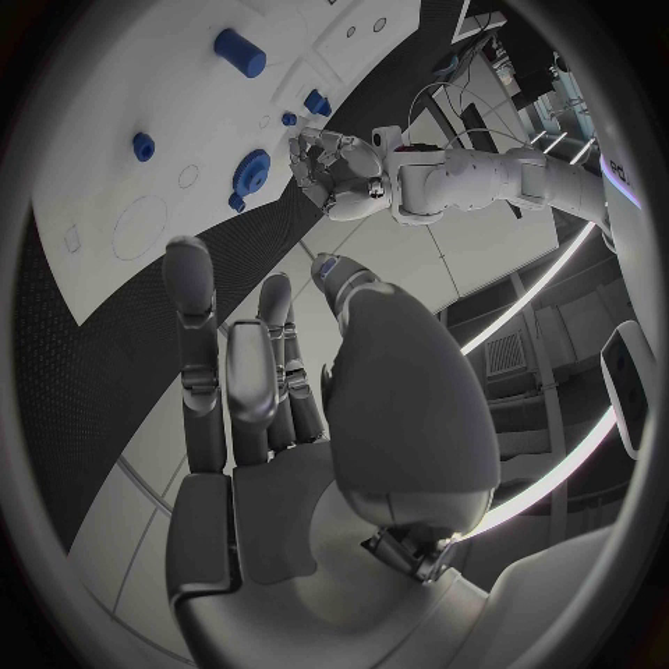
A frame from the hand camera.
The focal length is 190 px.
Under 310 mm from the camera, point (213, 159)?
Yep.
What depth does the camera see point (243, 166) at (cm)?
19.6
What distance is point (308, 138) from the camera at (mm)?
219
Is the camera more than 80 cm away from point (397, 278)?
Yep.
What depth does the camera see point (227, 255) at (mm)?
409
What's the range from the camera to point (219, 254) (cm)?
36.4
